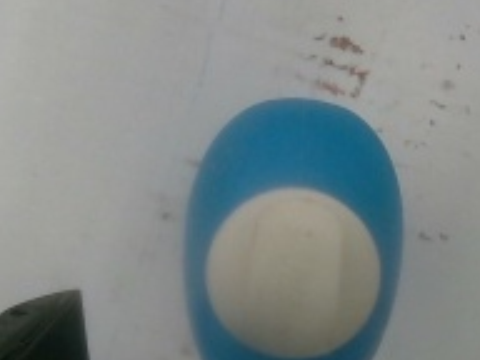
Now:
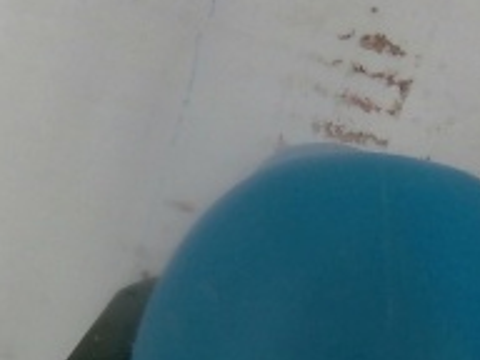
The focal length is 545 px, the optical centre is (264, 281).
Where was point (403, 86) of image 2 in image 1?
[362, 76]
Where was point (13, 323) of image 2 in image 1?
[62, 253]
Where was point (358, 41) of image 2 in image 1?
[329, 41]
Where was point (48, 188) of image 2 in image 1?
[93, 148]
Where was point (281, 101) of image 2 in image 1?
[271, 85]
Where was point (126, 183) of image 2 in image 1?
[153, 145]
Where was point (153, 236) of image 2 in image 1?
[172, 186]
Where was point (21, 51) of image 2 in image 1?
[76, 43]
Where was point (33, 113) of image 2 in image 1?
[84, 90]
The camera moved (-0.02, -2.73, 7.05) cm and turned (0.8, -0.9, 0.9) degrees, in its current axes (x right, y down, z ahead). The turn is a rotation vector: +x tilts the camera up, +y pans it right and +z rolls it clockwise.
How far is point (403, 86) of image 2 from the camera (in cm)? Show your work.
In image 1: (362, 76)
Lens distortion: small
Corrected for the turn = (362, 76) rotated by (-0.8, 0.9, -0.9) degrees = (367, 82)
Shift in x = 367 − 403 = -36 px
Pixels from centre = 367 − 264 = 103 px
Depth = (focal length × move right − pixels from centre × move ahead) / shift = (545 × (-0.02) − 103 × 7.05) / (-36) = (-10.9 − 726.15) / (-36) = -737.05 / (-36) = 20.5 cm
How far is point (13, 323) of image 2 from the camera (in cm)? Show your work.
In image 1: (62, 253)
Lens distortion: small
Corrected for the turn = (62, 253) rotated by (-0.8, 0.9, -0.9) degrees = (71, 264)
Shift in y = 264 − 323 = -59 px
Pixels from centre = 264 − 281 = -17 px
Depth = (focal length × move down − pixels from centre × move ahead) / shift = (545 × (-2.73) − (-17) × 7.05) / (-59) = (-1487.85 − (-119.85)) / (-59) = -1368 / (-59) = 23.2 cm
